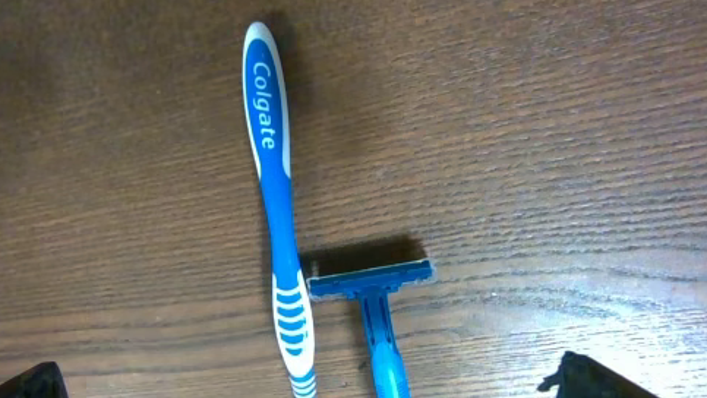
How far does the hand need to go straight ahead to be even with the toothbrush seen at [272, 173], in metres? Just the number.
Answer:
0.070
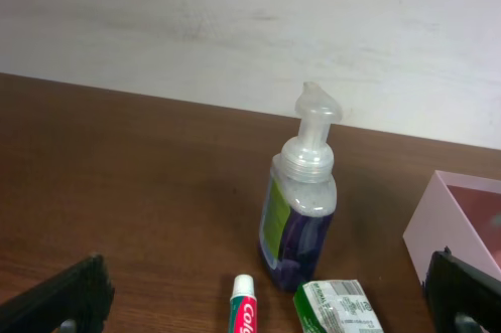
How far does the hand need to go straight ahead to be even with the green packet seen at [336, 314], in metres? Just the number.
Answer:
0.091
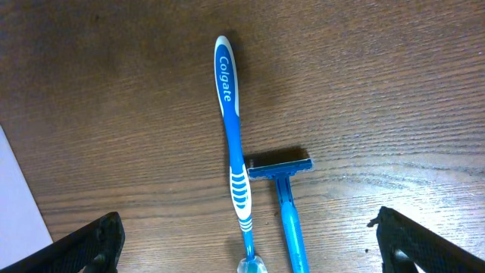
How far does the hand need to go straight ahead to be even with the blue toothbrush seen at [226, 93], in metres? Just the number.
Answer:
0.072
